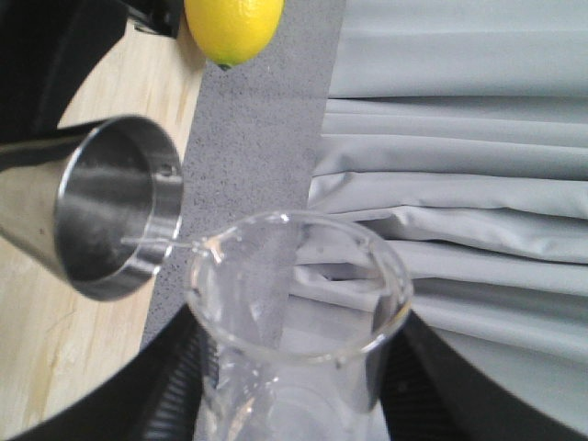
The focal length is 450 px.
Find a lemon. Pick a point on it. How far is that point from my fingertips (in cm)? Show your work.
Where the fingertips would meet: pixel (300, 333), depth ≈ 11.7 cm
Lemon: pixel (231, 31), depth ≈ 28.2 cm
Forward = object depth - fingertip depth = 28.2 - 11.7 = 16.5 cm
Right of the fingertips ≈ -4.1 cm
Down from the fingertips ≈ -14.3 cm
Distance = sqrt(forward^2 + right^2 + down^2) = sqrt(16.5^2 + (-4.1)^2 + (-14.3)^2) = 22.2 cm
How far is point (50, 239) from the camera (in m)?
0.10
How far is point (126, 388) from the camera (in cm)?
7.6
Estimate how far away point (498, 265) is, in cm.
53.0
